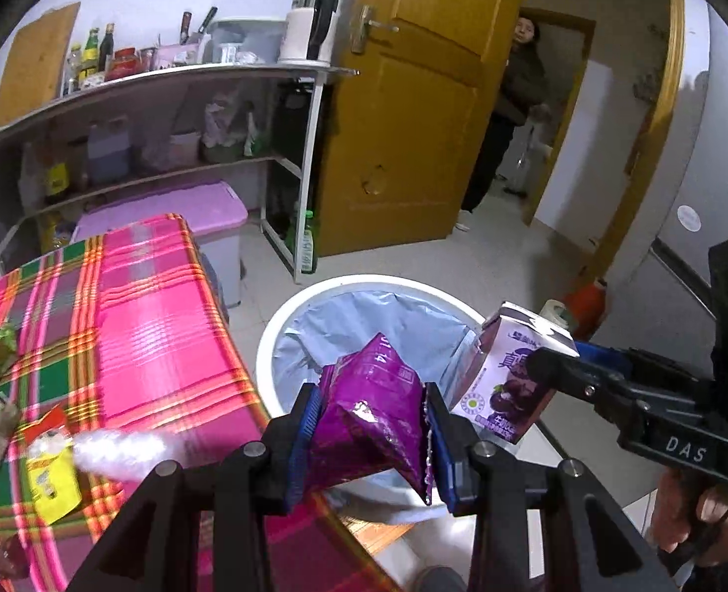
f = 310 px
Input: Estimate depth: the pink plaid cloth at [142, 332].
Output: 0.186 m
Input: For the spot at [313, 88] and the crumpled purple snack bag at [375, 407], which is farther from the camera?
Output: the spot at [313, 88]
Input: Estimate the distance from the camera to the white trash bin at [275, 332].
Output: 0.251 m
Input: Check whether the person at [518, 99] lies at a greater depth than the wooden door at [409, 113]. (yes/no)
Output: yes
